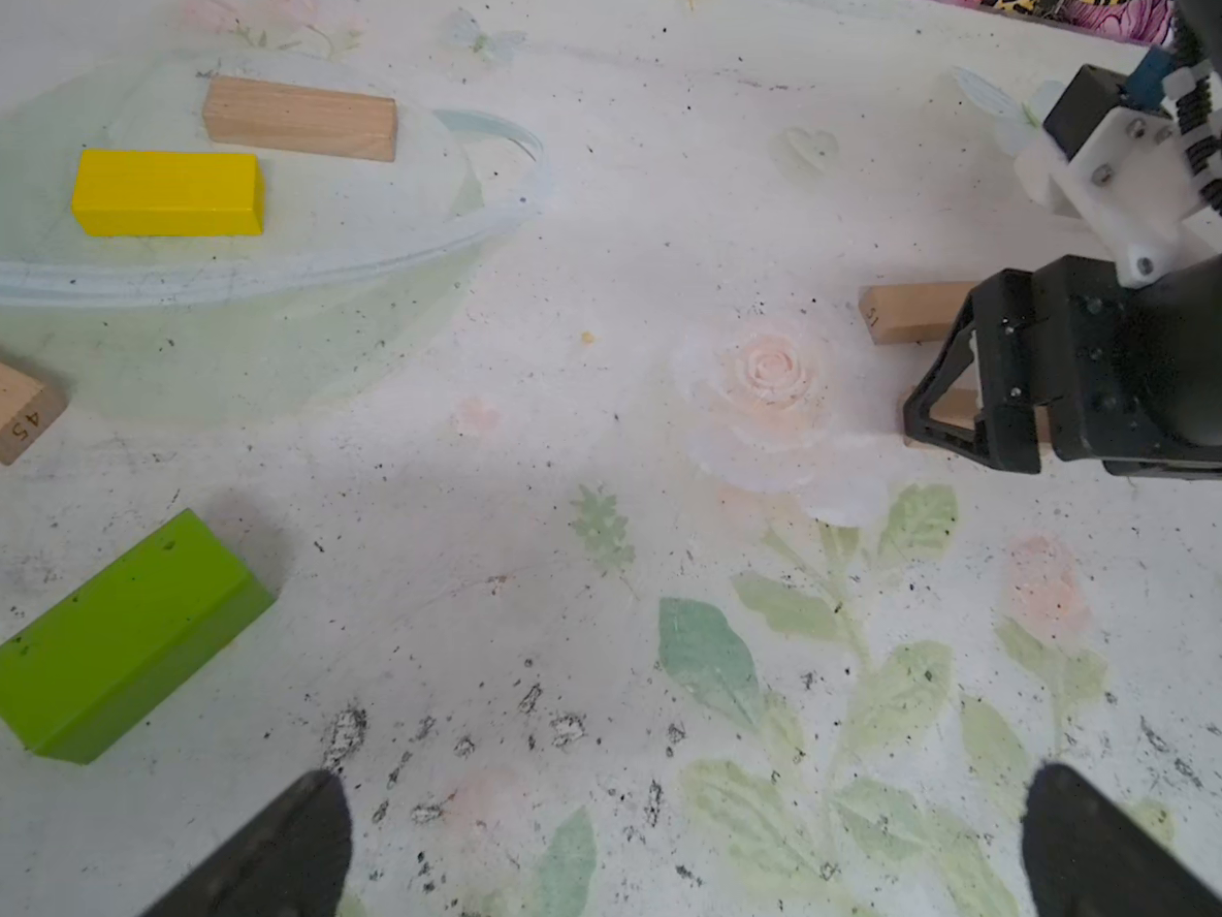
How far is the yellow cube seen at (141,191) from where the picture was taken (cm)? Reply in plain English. The camera is separated from the yellow cube seen at (141,191) by 27.2 cm.
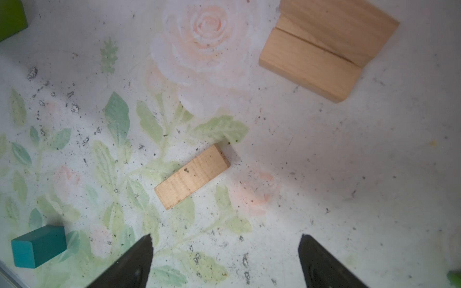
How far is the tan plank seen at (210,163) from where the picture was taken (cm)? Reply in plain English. The camera is separated from the tan plank seen at (210,163) by 14.7 cm.
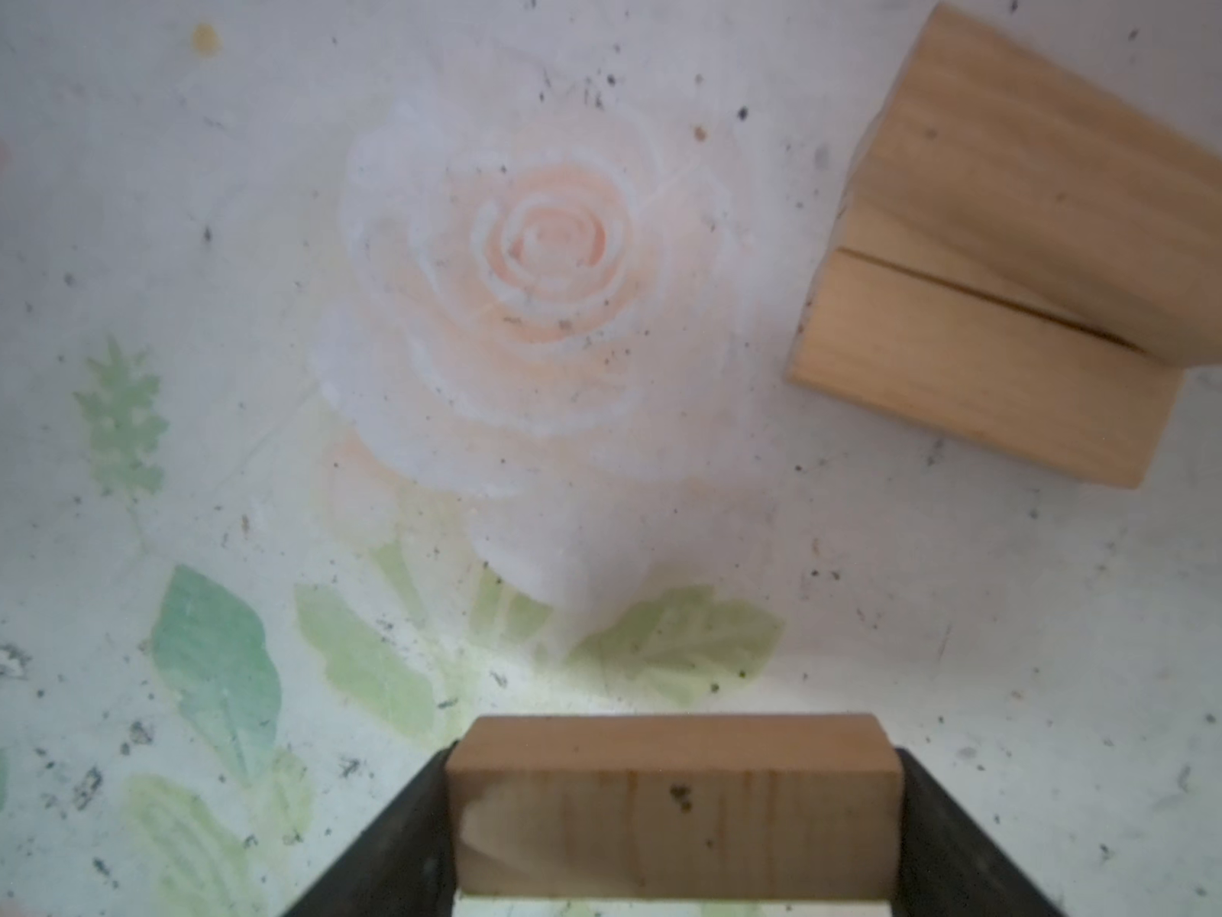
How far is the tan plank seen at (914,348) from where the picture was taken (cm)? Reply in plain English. The camera is separated from the tan plank seen at (914,348) by 10.3 cm.
